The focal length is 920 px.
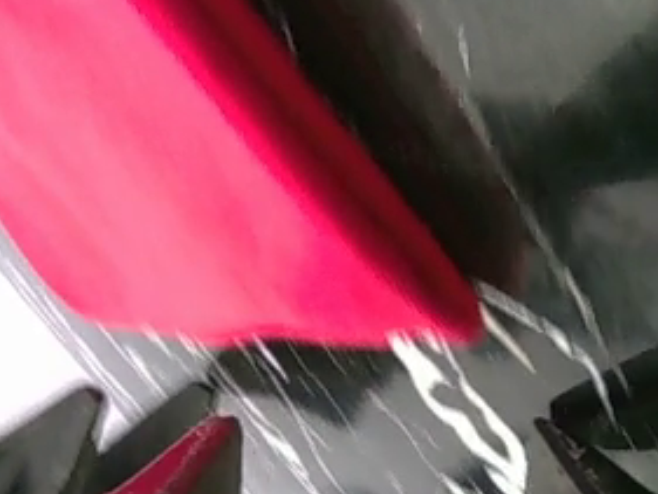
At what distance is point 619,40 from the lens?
8.3 cm

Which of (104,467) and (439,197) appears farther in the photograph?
(104,467)

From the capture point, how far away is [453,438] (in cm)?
18.2

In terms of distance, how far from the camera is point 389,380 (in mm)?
188

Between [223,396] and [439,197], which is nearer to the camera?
[439,197]

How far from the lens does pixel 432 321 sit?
0.431 feet

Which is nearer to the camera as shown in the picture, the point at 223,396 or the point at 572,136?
the point at 572,136

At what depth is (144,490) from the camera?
4.45 inches

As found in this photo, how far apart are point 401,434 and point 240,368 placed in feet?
0.291

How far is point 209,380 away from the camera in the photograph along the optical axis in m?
0.335

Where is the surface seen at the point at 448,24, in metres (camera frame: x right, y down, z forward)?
(0.013, -0.024, 0.101)

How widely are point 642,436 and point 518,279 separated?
0.093 ft

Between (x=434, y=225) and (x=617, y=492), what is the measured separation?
0.150ft

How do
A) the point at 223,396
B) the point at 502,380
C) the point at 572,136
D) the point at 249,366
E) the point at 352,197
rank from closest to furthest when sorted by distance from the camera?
the point at 572,136 < the point at 352,197 < the point at 502,380 < the point at 249,366 < the point at 223,396

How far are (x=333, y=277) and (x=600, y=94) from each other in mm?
61

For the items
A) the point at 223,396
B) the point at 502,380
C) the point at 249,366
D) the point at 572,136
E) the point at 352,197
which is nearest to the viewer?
the point at 572,136

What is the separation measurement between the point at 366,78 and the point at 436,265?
28 millimetres

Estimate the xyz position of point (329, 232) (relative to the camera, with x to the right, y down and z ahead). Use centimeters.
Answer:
(0.0, -0.2, 12.9)

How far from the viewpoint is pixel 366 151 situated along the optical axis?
0.434 feet

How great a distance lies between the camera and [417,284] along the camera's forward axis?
12.8cm

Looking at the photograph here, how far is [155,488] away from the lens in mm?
112

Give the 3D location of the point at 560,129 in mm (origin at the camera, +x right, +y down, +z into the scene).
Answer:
(25, -12, 97)

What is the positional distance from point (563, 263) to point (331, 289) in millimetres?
44
